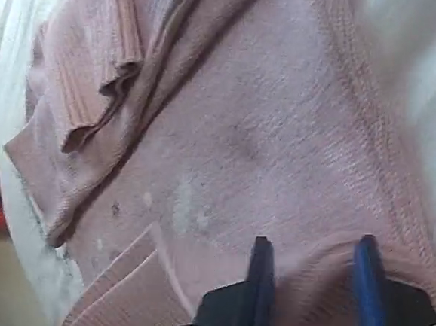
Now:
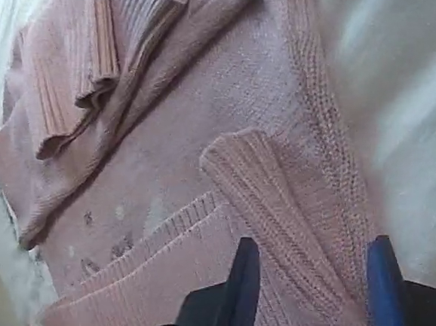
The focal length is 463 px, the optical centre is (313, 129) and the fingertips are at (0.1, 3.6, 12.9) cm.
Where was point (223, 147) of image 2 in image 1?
[251, 120]
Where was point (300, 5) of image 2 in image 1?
out of view
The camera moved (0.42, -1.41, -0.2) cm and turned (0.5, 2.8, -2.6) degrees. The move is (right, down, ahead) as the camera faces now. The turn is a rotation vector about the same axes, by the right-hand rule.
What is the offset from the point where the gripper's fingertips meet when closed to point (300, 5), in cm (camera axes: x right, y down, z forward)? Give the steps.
In image 1: out of view, so can't triangulate
Estimated depth ≈ 18.0 cm
Right of the camera ≈ -0.5 cm
Down from the camera ≈ -5.0 cm
Offset = (right, down, depth) - fingertips = (-0.5, -5.0, 18.0) - (0.1, 3.6, 12.9) = (-0.6, -8.6, 5.1) cm
Would the fingertips close on that exact spot? no
